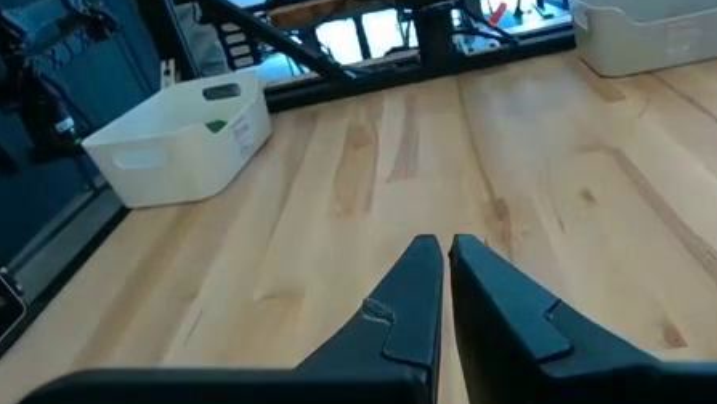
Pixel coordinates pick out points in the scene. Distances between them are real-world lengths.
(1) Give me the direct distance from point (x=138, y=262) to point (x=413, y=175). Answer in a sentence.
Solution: The distance of point (x=138, y=262) from point (x=413, y=175) is about 25.9 cm.
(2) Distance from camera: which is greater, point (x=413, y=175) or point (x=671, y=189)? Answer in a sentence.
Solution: Comparing how far point (x=413, y=175) and point (x=671, y=189) are from the camera, the farther is point (x=413, y=175).
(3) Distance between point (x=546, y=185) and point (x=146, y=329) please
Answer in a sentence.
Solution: The vector from point (x=546, y=185) to point (x=146, y=329) has a length of 32.3 cm.
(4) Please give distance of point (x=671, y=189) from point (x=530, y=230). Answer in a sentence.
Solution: In the real scene, point (x=671, y=189) and point (x=530, y=230) are separated by 11.0 cm, point to point.
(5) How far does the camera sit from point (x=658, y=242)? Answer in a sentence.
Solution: Point (x=658, y=242) is at a depth of 32.0 cm.
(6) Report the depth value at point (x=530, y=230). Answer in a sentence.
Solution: The camera's distance to point (x=530, y=230) comes out to 36.9 cm.
